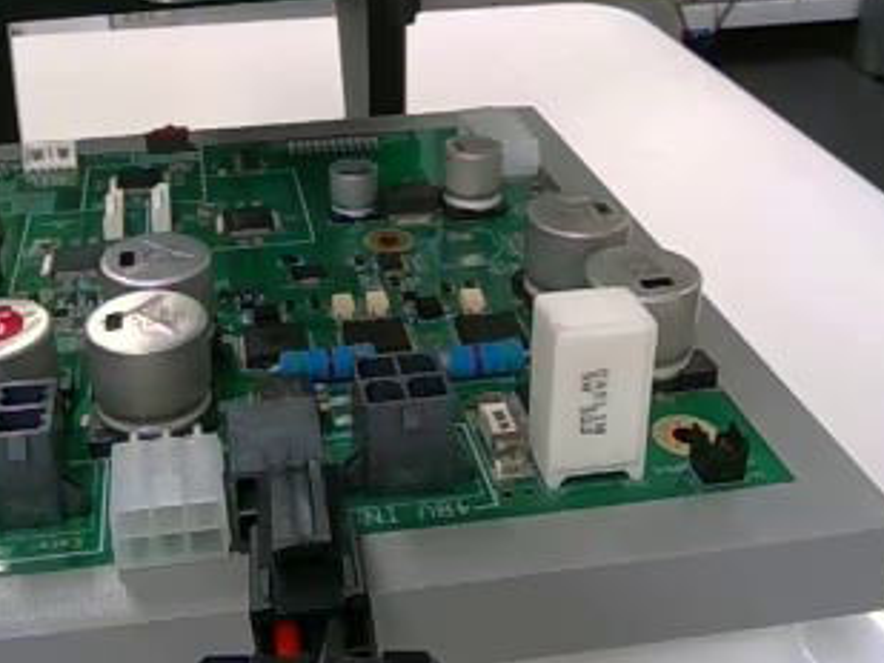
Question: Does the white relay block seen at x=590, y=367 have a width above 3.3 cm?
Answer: No

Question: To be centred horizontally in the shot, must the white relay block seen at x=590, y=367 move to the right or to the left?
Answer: Left

